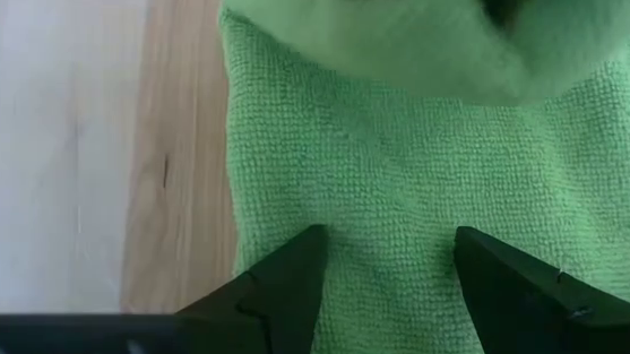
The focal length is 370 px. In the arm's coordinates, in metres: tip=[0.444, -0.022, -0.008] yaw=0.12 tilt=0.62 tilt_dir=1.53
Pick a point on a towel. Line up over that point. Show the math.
Towel: at (387, 186)
Spot straight below the gripper: (390, 238)
Gap right in the image ≈ 0.000 m
Gap up in the image ≈ 0.016 m
Image right, in the arm's axes = (cos(yaw), sin(yaw)) = (cos(0.12), sin(0.12)) = (0.993, 0.120)
Image up, in the arm's axes = (-sin(yaw), cos(yaw)) = (-0.120, 0.993)
Move = gap right × image right + gap up × image up = 0.000 × (0.993, 0.120) + 0.016 × (-0.120, 0.993) = (-0.002, 0.016) m
New position = tip + move = (0.444, -0.022) + (-0.002, 0.016) = (0.442, -0.006) m
Length of the move = √((-0.002)² + 0.016²) = 0.016 m
Lined up to begin with (within 0.02 m)? 0.016 < 0.02, so yes
